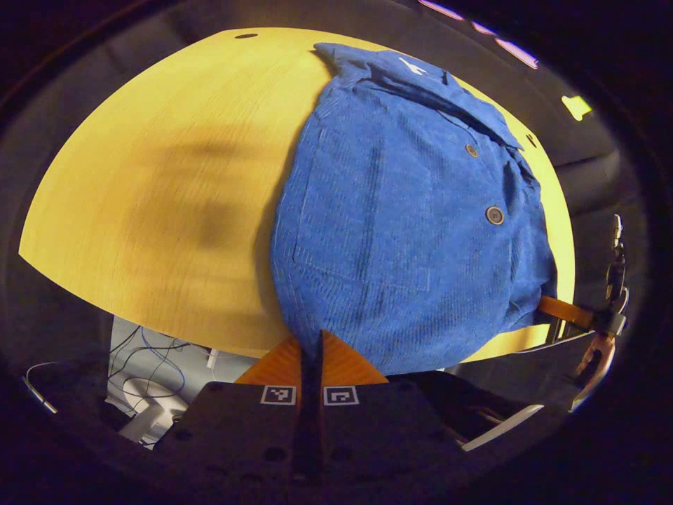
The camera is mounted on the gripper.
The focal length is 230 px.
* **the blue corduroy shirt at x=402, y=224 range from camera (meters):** 0.186
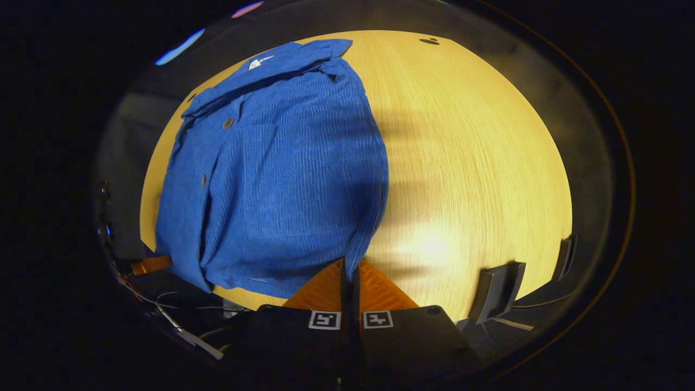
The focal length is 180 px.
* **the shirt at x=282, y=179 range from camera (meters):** 0.158
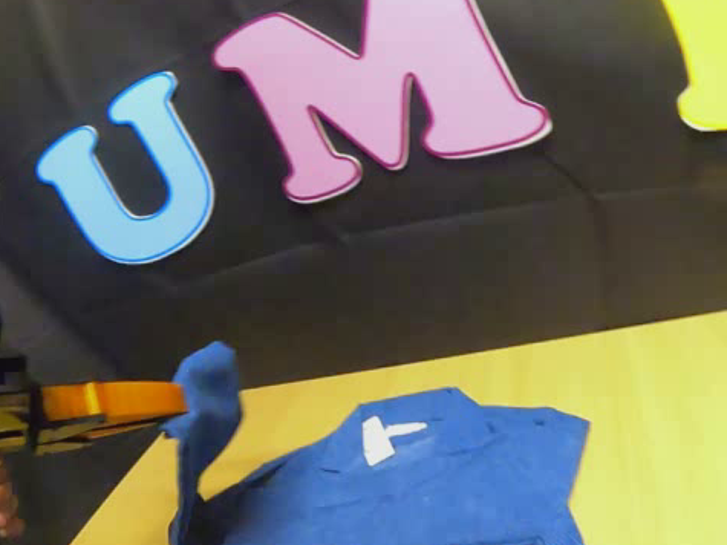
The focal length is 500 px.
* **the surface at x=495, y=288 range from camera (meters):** 0.675
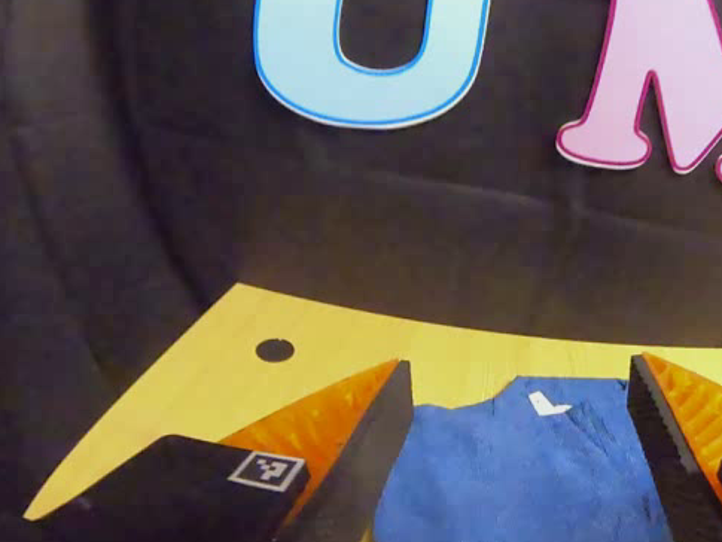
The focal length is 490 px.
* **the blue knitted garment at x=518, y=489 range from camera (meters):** 0.491
